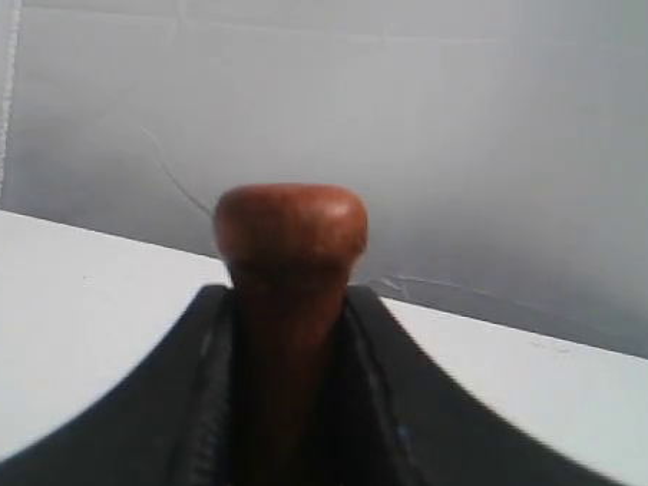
How long would a straight line from the surface at (230, 212) to the grey backdrop located at (393, 35) be, in meters? Tell me briefly.
0.465 meters
distance from camera to the dark reddish-brown pestle located at (291, 293), in meters? Tell me briefly.
Approximately 0.104 meters.
I want to know how far the surface at (592, 286) is from the camera. In meters, please. Tell me briefly.
Estimated at 0.614 meters.
